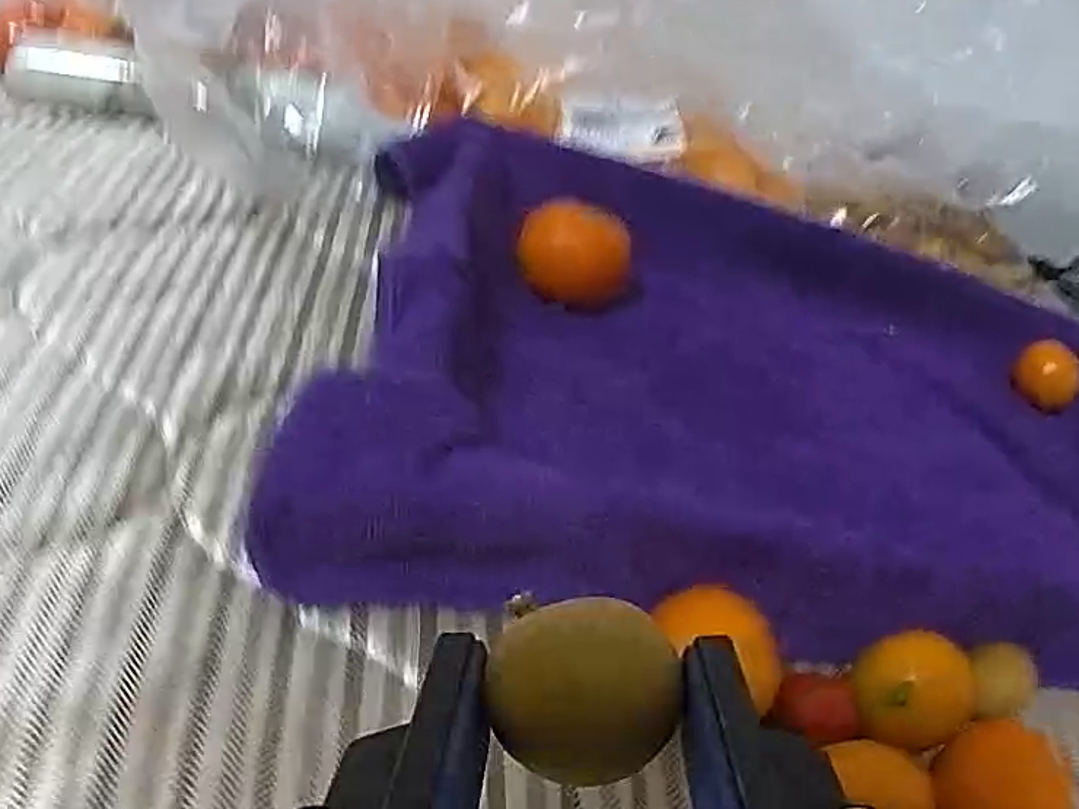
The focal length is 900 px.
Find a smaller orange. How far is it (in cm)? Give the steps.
Location: (567, 247)
Edges: (517, 248), (630, 260)
Size in pixels = sqrt((630 - 517)^2 + (260 - 248)^2) = 114 px
True size: about 4.0 cm
Distance from the camera = focal length * true size / size in pixels = 900 * 4.0 / 114 = 31.6 cm
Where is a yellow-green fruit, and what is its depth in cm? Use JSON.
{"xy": [583, 694], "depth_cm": 10.8}
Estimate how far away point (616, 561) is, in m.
0.20
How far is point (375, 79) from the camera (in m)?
0.34
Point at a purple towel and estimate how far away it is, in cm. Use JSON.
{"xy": [795, 417], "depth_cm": 31.0}
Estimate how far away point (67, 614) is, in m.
0.17
